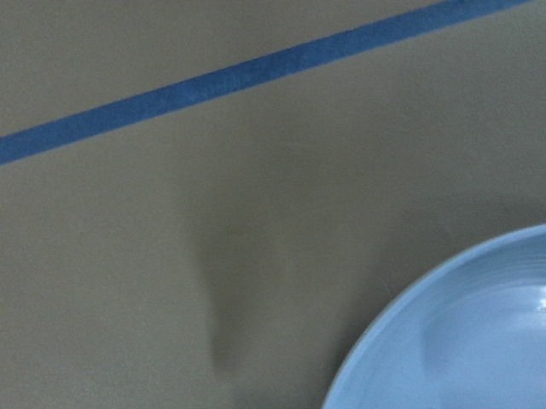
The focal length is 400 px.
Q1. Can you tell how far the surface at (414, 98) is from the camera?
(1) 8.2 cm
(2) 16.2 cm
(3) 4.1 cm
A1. (2) 16.2 cm

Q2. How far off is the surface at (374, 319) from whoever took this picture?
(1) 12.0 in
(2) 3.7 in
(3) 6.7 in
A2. (3) 6.7 in

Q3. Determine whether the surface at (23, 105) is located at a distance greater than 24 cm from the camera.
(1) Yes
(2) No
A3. (2) No

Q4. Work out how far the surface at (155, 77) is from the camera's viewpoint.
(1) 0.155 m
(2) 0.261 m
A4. (1) 0.155 m

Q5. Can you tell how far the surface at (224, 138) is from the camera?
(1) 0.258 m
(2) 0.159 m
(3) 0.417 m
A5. (2) 0.159 m

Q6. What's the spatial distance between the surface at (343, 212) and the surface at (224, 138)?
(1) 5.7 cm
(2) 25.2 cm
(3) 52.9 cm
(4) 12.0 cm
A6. (1) 5.7 cm

